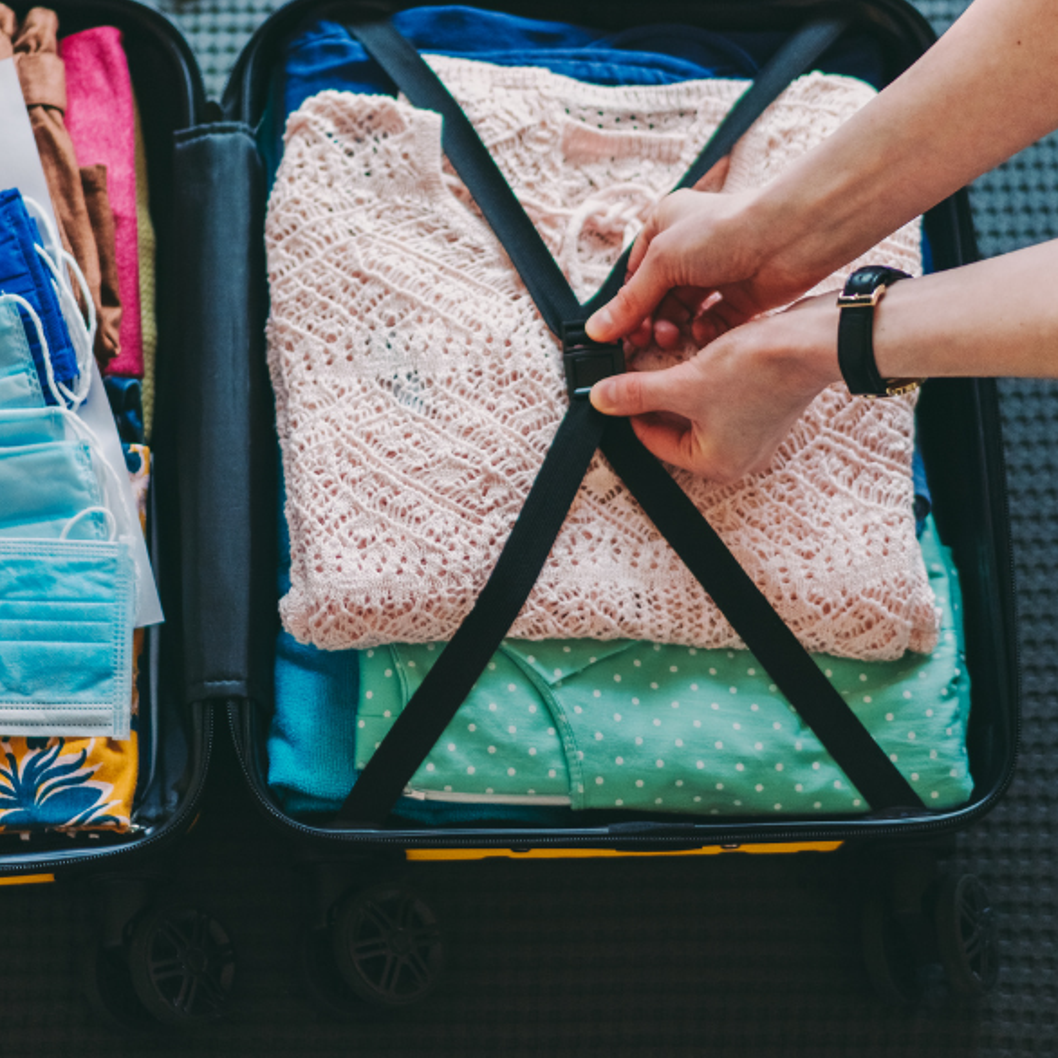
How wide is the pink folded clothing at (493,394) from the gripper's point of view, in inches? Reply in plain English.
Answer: The pink folded clothing at (493,394) has a width of 13.5 in.
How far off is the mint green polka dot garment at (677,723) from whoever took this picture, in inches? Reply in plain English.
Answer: The mint green polka dot garment at (677,723) is at a depth of 29.2 in.
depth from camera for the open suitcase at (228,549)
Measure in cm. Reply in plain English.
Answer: The distance from the camera to the open suitcase at (228,549) is 76.3 cm.
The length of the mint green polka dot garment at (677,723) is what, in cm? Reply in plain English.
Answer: The longest side of the mint green polka dot garment at (677,723) is approximately 27.9 cm.
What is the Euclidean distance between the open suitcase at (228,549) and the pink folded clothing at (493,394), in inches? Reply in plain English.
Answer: Measured point to point, the open suitcase at (228,549) and the pink folded clothing at (493,394) are 5.8 in apart.
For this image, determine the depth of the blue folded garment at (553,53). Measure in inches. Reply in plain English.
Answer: Looking through the camera, the blue folded garment at (553,53) is about 33.2 in away.
